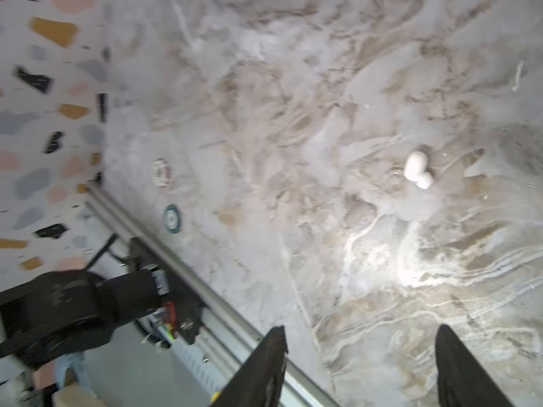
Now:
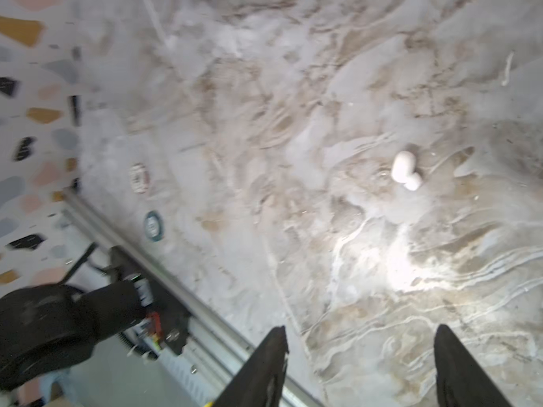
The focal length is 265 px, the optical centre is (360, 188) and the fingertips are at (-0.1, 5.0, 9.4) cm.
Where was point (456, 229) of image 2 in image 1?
[465, 227]
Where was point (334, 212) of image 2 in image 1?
[347, 208]
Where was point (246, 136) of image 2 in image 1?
[265, 134]
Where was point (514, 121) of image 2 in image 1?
[523, 125]
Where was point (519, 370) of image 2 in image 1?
[524, 365]
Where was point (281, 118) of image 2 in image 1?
[299, 118]
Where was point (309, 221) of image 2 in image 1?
[322, 216]
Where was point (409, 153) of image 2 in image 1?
[421, 153]
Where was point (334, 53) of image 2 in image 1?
[352, 58]
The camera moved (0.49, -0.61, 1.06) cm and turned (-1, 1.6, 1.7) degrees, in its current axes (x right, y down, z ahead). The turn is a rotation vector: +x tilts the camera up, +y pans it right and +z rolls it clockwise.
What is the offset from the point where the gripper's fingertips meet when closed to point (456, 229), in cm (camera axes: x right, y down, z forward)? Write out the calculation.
Same point in image 1: (465, 227)
Lens distortion: small
With the camera's turn undone = (465, 227) rotated by (1, -1.6, -1.7) degrees = (457, 219)
Disparity in y = 219 - 229 = -10 px
Pixels from centre = 219 - 188 = 31 px
Depth = (focal length · move down - pixels from centre · move ahead) / disparity = (265 · (-0.61) - 31 · 1.06) / (-10) = (-161.65 - 32.86) / (-10) = -194.51 / (-10) = 19.5 cm
Right of the camera ≈ 7.1 cm
Down from the camera ≈ 2.8 cm
Offset = (right, down, depth) - fingertips = (7.1, 2.8, 19.5) - (-0.1, 5.0, 9.4) = (7.2, -2.2, 10.1) cm
Would closing now pinch that exact spot? no
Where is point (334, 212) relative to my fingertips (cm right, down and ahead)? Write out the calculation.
Same point in image 1: (347, 208)
Lens distortion: small
With the camera's turn undone = (347, 208) rotated by (1, -1.6, -1.7) degrees = (340, 204)
Disparity in y = 204 - 212 = -8 px, too small to triangulate
Estimated depth ≈ 23.1 cm
Right of the camera ≈ -2.3 cm
Down from the camera ≈ 1.9 cm
Offset = (right, down, depth) - fingertips = (-2.3, 1.9, 23.1) - (-0.1, 5.0, 9.4) = (-2.2, -3.1, 13.7) cm
Would closing now pinch that exact spot? no
